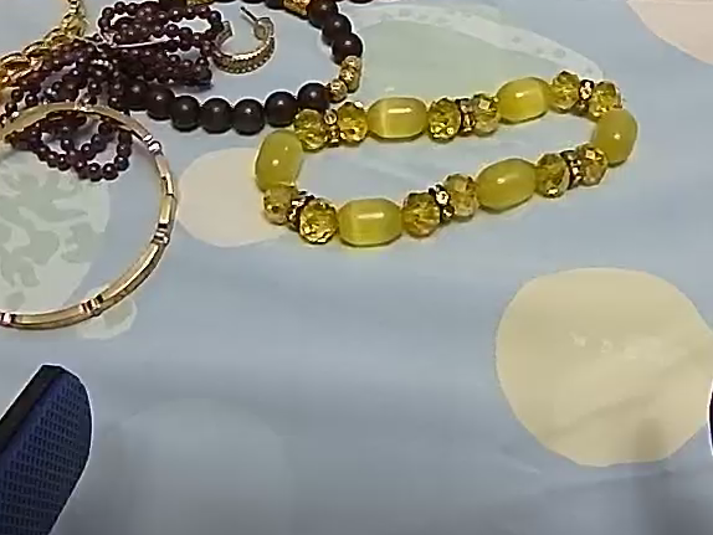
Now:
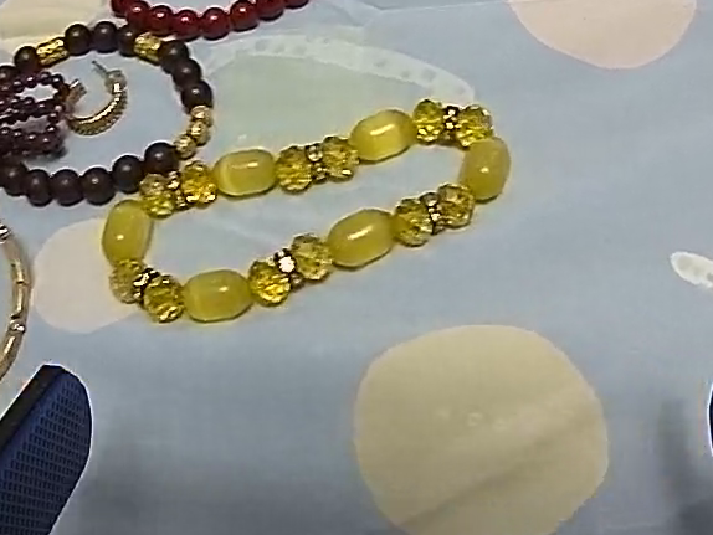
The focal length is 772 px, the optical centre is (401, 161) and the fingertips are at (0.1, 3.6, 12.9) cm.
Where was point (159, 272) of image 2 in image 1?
[314, 196]
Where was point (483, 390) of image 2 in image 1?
[615, 322]
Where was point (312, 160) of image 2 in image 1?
[462, 112]
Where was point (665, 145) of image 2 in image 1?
out of view
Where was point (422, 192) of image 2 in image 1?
[562, 149]
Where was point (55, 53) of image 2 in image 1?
out of view
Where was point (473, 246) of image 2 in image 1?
[603, 202]
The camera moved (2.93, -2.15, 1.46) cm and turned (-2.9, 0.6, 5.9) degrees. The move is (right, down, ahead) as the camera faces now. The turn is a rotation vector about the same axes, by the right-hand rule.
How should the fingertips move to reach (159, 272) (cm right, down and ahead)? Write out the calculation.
In image 1: (314, 196)
Lens distortion: small
Without the rotation = (314, 196) rotated by (2.9, -0.6, -5.9) degrees = (308, 166)
Parallax in x = 308 - 159 = 149 px
Pixels from centre = 308 - 401 = -93 px
Depth = (focal length * move right - pixels from centre * move ahead) / parallax = (772 * 2.93 - (-93) * 1.46) / 149 = (2261.96 - (-135.78)) / 149 = 2397.74 / 149 = 16.1 cm
Right of the camera: about -5.3 cm
Down from the camera: about 2.4 cm
Offset = (right, down, depth) - fingertips = (-5.3, 2.4, 16.1) - (0.1, 3.6, 12.9) = (-5.4, -1.2, 3.2) cm
If I closed now, would that point be between the fingertips? no
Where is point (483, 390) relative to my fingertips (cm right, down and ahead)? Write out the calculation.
In image 1: (615, 322)
Lens distortion: small
Without the rotation = (615, 322) rotated by (2.9, -0.6, -5.9) degrees = (618, 259)
Parallax in x = 618 - 483 = 135 px
Pixels from centre = 618 - 401 = 217 px
Depth = (focal length * move right - pixels from centre * move ahead) / parallax = (772 * 2.93 - 217 * 1.46) / 135 = (2261.96 - 316.82) / 135 = 1945.14 / 135 = 14.4 cm
Right of the camera = (x - centre x) * depth / focal length = (483 - 401) * 14.4 / 772 = 1.5 cm
Down from the camera = (y - centre y) * depth / focal length = (390 - 161) * 14.4 / 772 = 4.3 cm
Offset = (right, down, depth) - fingertips = (1.5, 4.3, 14.4) - (0.1, 3.6, 12.9) = (1.4, 0.7, 1.5) cm
If I closed now, would that point be between the fingertips? maybe
